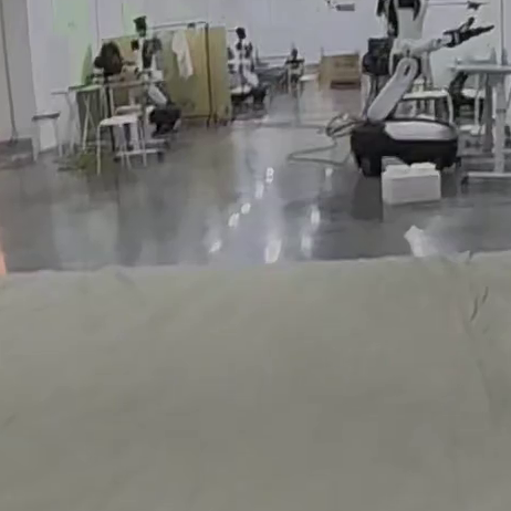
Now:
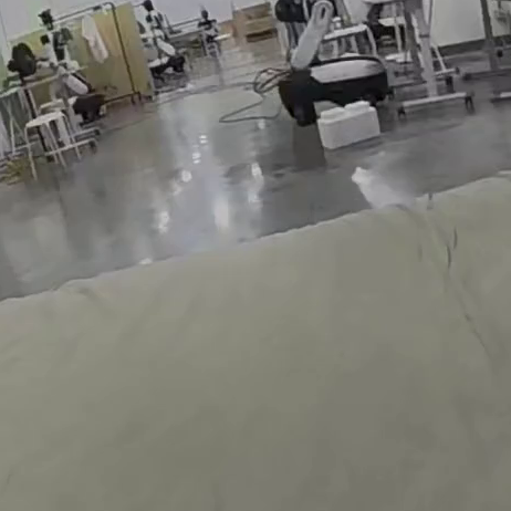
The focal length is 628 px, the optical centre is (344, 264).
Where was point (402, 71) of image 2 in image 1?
[473, 142]
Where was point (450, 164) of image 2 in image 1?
[503, 238]
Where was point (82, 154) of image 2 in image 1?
[148, 162]
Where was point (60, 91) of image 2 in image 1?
[139, 96]
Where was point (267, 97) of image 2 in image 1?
[338, 143]
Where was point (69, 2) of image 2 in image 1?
[165, 14]
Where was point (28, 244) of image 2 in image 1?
[78, 236]
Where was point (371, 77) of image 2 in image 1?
[441, 142]
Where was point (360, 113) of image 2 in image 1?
[424, 174]
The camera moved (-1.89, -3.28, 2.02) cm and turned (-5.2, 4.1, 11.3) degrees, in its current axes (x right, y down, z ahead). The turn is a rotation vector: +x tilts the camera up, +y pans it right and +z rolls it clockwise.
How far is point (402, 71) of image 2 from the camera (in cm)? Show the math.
Match in image 1: (473, 142)
Lens distortion: too large to triangulate
Estimated depth ≈ 457.6 cm
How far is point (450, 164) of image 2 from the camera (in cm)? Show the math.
Match in image 1: (503, 238)
Lens distortion: small
With the camera's turn undone = (503, 238) rotated by (5.2, -4.1, -11.3) degrees = (444, 155)
Disparity in y = 155 - 164 = -9 px, too small to triangulate
Estimated depth ≈ 276.2 cm
